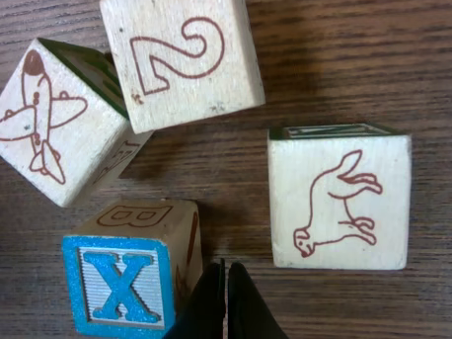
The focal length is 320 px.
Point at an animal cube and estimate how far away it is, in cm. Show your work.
Pixel: (339, 165)
Edges: (270, 196), (409, 196)
Apparent size = 409 - 270 = 139 px
True size ~ 2.9 cm
Distance from the camera = focal length * true size / apparent size = 320 * 2.9 / 139 = 6.7 cm
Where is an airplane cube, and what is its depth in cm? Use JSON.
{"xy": [56, 127], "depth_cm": 7.5}
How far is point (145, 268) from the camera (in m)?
0.08
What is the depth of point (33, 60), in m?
0.07
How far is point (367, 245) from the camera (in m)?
0.07
